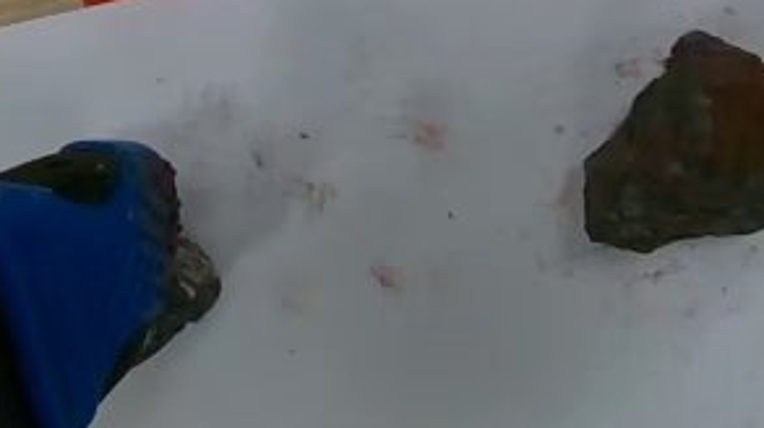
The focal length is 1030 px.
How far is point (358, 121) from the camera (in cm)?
13.6
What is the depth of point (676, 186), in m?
0.120
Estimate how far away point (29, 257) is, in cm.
9.0
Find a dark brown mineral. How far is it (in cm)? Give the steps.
Position in the image: (689, 168)
Opposite edges: (682, 238), (693, 32)
Size in pixels = √((693 − 682)² + (238 − 32)²) = 206 px
Physical size ≈ 2.6 cm
Distance = focal length × physical size ÷ size in pixels = 1030 × 2.6 ÷ 206 = 13.0 cm
